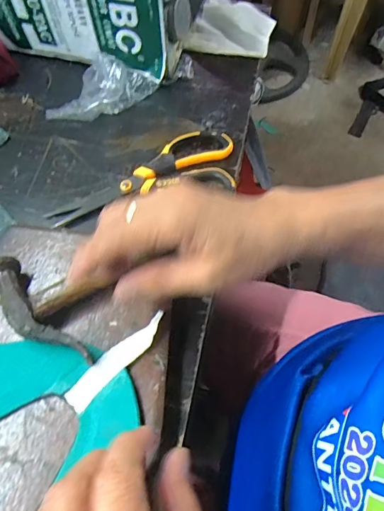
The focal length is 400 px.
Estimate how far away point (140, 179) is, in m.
0.399
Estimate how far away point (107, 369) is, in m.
0.302
